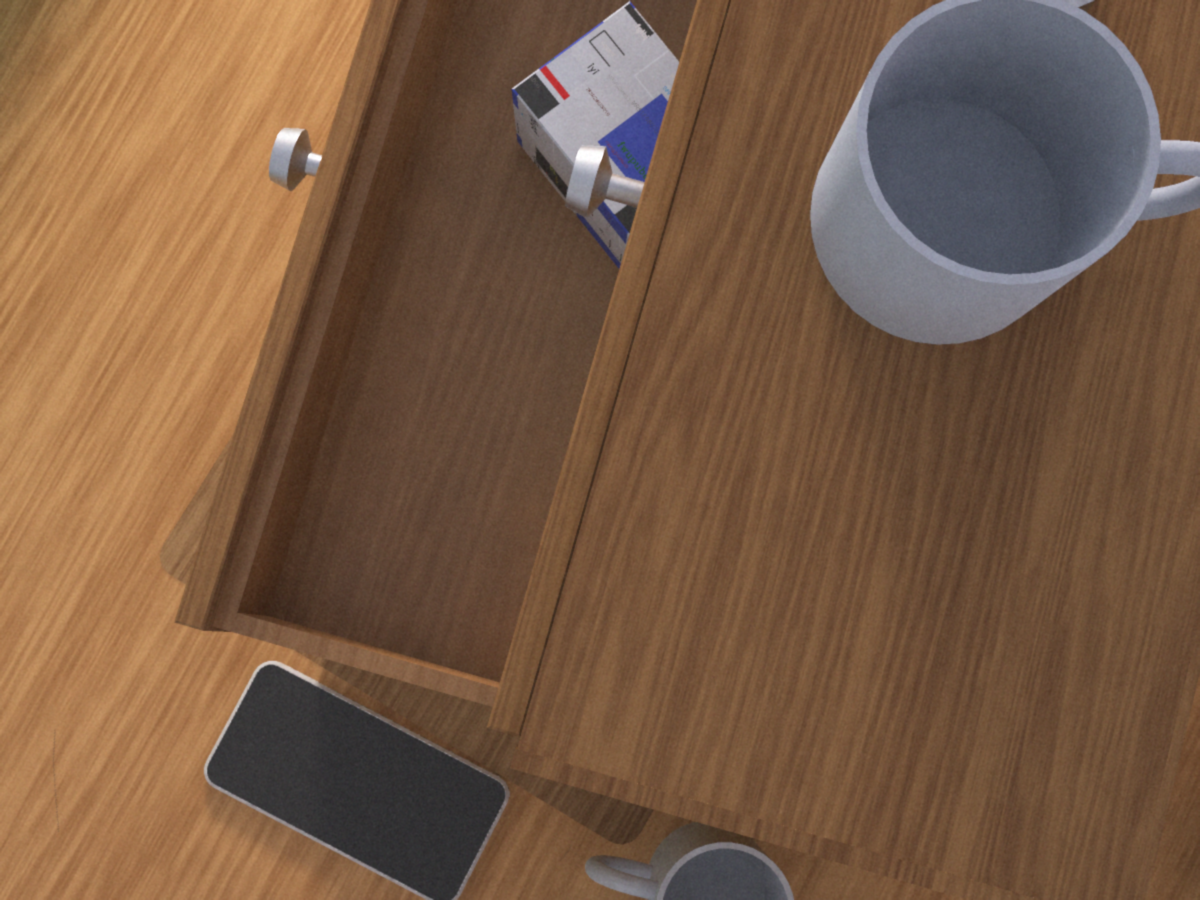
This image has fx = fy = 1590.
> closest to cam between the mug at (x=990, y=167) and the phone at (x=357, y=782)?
mug
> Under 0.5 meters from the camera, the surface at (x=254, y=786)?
No.
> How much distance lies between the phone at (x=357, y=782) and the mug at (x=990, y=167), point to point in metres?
0.515
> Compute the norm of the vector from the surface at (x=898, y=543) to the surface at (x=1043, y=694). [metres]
0.069
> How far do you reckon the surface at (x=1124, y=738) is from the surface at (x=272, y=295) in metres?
0.570
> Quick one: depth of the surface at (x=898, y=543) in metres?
0.539
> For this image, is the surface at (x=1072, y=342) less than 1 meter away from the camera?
Yes.
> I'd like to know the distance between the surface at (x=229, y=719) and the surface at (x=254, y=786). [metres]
0.040
